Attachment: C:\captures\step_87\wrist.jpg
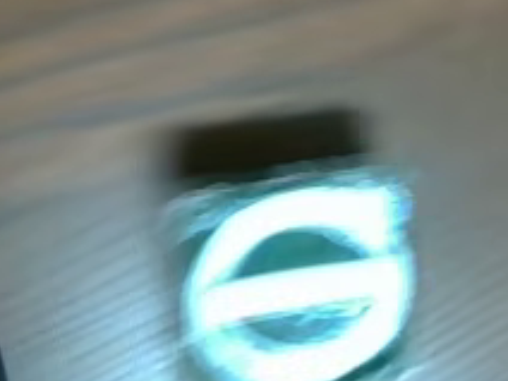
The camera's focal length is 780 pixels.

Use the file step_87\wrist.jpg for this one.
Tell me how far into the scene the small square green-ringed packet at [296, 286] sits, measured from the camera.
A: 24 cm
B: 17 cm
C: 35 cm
A
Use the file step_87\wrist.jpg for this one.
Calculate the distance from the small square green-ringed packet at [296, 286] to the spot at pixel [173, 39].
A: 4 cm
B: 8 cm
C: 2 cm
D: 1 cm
B
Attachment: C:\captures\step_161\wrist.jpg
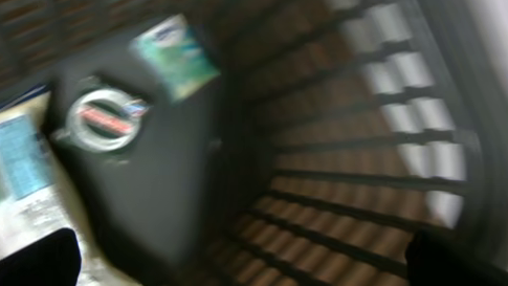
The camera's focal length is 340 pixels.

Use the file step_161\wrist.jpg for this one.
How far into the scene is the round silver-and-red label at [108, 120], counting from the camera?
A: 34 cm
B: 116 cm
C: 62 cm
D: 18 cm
A
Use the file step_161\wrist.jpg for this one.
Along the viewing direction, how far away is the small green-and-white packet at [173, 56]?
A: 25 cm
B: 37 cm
B
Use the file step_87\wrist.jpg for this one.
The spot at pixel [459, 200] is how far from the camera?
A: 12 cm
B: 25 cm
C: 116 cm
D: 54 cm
B
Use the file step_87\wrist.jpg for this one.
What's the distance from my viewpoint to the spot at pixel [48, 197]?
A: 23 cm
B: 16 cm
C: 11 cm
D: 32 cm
A
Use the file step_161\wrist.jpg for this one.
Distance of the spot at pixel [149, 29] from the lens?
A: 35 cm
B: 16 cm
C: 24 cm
A
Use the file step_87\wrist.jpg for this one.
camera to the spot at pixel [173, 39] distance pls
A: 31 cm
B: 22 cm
B
